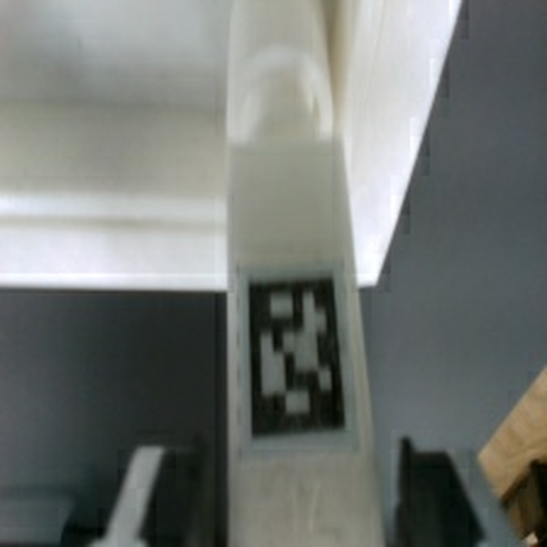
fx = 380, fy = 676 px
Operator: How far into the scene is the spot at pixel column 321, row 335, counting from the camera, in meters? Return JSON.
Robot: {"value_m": 0.090}
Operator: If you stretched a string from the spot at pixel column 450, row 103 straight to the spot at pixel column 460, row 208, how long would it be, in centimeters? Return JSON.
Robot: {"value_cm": 4.1}
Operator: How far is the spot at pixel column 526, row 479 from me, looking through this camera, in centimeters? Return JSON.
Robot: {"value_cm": 221.3}
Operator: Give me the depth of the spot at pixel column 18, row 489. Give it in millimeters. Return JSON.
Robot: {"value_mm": 325}
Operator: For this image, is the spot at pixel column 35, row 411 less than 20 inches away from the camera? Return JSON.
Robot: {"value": true}
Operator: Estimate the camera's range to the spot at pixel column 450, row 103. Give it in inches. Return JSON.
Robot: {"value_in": 6.1}
